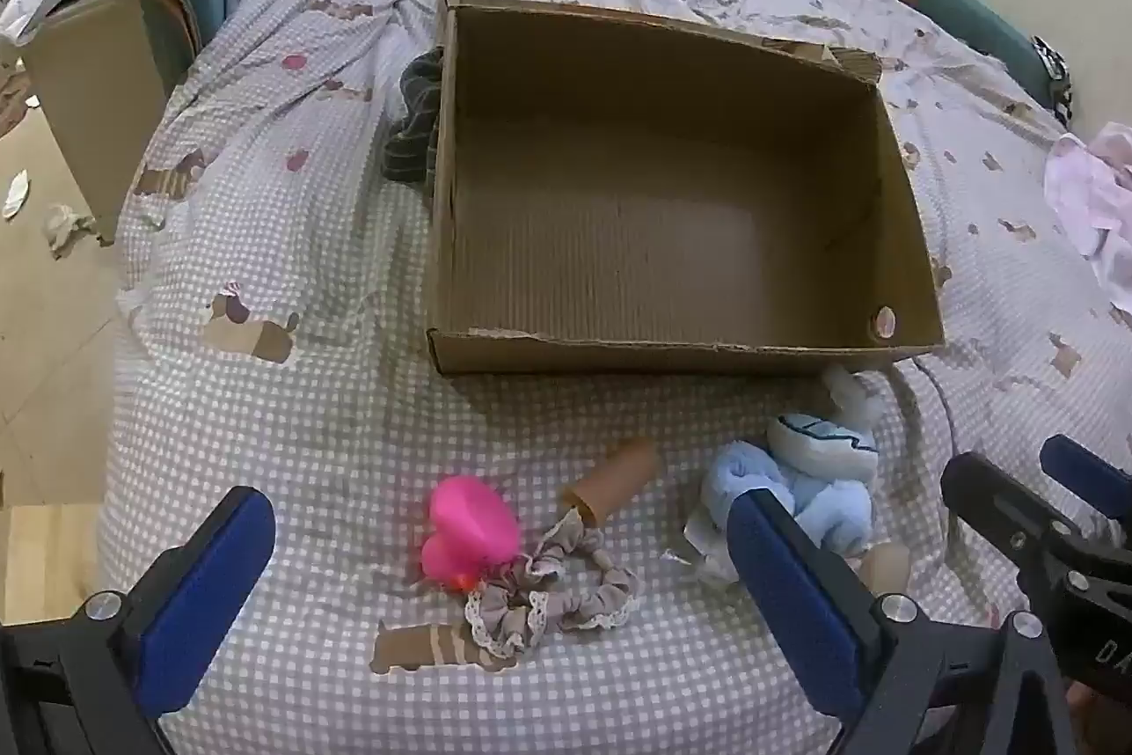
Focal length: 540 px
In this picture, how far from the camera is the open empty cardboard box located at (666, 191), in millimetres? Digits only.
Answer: 352
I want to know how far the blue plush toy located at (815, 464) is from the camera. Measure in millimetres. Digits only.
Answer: 224
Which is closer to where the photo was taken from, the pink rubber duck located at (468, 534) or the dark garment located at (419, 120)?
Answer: pink rubber duck
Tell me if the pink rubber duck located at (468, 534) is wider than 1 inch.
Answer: yes
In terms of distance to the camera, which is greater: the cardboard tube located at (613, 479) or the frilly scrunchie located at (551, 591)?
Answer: cardboard tube
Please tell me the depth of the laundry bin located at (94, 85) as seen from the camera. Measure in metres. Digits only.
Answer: 0.612
